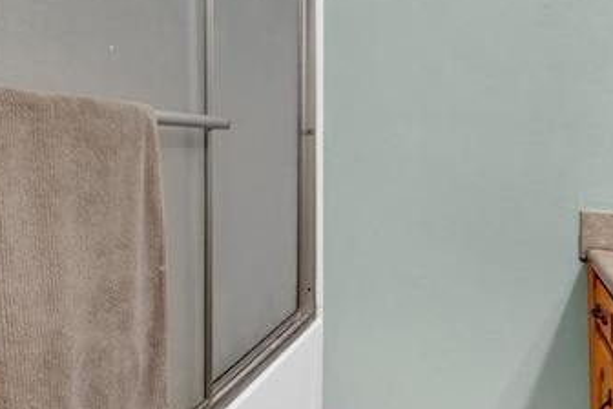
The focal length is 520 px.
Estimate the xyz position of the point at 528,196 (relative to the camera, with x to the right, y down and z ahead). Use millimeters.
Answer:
(687, -31, 1683)

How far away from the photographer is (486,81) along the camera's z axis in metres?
1.69

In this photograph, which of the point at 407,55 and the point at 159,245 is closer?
the point at 159,245

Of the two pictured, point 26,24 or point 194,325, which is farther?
point 194,325

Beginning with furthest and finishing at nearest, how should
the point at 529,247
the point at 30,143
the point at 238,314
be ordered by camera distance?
the point at 529,247 → the point at 238,314 → the point at 30,143

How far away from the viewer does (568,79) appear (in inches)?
63.6

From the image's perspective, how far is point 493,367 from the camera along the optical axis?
69.4 inches

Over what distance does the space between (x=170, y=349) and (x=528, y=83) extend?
52.1 inches

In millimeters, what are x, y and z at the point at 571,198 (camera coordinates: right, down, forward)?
(799, -25, 1643)

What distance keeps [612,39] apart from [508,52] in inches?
10.9

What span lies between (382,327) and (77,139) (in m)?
1.40

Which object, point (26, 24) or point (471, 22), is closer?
point (26, 24)

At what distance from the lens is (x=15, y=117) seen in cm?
61

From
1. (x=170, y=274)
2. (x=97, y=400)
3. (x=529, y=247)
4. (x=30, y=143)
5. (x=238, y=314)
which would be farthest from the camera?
(x=529, y=247)

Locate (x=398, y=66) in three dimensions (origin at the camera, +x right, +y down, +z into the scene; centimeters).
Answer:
(31, -48, 178)

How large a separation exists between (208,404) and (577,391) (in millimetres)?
1177

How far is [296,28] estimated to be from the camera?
1770mm

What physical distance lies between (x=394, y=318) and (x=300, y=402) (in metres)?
0.43

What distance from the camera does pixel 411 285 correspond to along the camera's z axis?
182cm

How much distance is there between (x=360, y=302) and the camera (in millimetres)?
1888

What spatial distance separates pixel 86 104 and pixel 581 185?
1465mm

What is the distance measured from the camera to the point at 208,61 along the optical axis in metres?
1.16

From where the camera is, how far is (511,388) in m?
1.76
